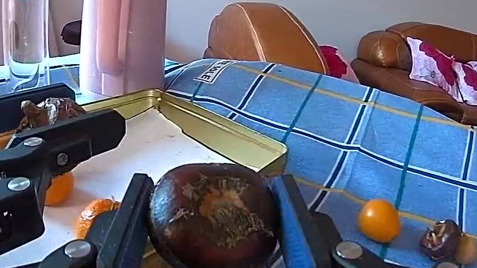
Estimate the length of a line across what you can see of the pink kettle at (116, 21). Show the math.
Physical size ≈ 12.7 cm
Opposite edges: (81, 20), (165, 24)
Size in the image = sqrt((165 - 81)^2 + (24 - 20)^2) = 84 px
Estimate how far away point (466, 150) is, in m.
0.331
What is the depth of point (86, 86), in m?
0.511
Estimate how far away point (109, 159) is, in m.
0.341
